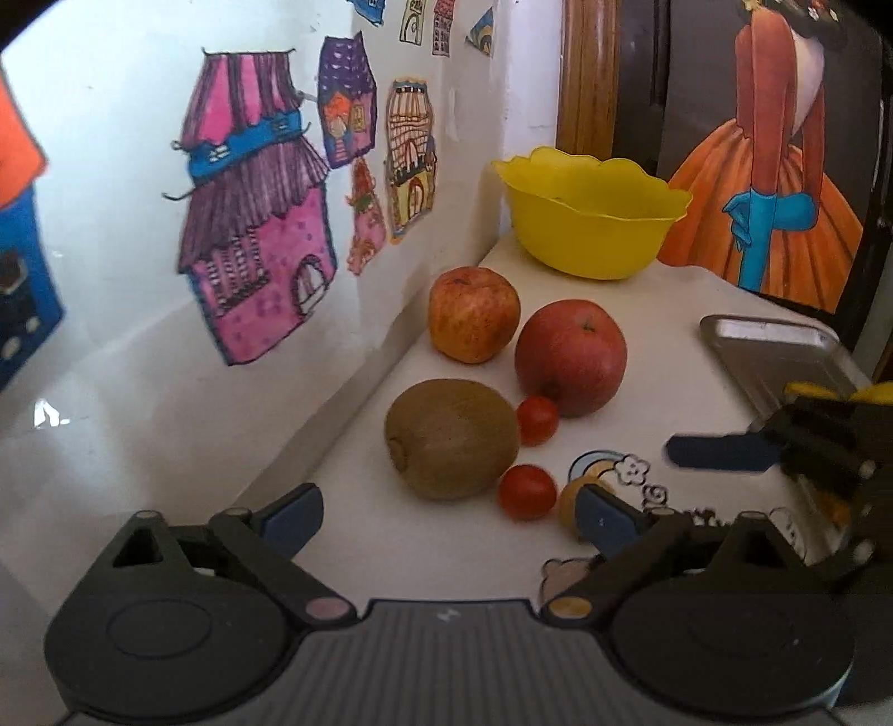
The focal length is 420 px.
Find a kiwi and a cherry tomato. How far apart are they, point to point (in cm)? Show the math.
Kiwi: pixel (451, 432), depth ≈ 17.1 cm
Cherry tomato: pixel (528, 492), depth ≈ 17.3 cm
Gap across the image ≈ 4.3 cm
Depth gap = 17.3 - 17.1 = 0.2 cm
Total distance = √(gap across the image² + depth gap²) = √(4.3² + 0.2²) = 4.3 cm
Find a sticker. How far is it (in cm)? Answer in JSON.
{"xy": [349, 94], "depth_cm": 14.9}
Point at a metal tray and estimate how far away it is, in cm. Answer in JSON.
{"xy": [767, 354], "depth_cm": 30.9}
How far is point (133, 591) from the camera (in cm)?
5.0
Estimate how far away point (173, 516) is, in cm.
10.5
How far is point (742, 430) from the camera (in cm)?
23.3
